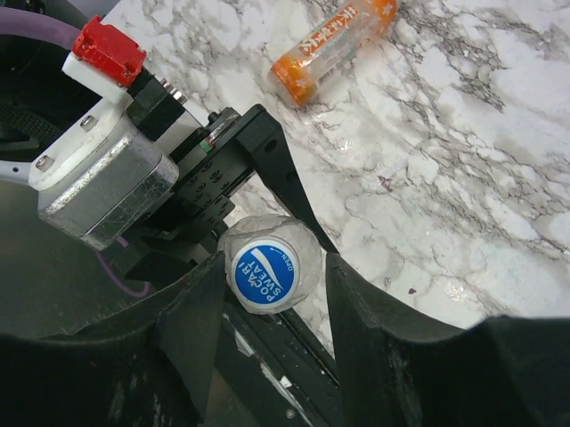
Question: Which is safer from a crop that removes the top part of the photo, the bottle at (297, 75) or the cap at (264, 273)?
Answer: the cap

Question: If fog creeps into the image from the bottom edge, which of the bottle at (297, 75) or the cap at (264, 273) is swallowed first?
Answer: the cap

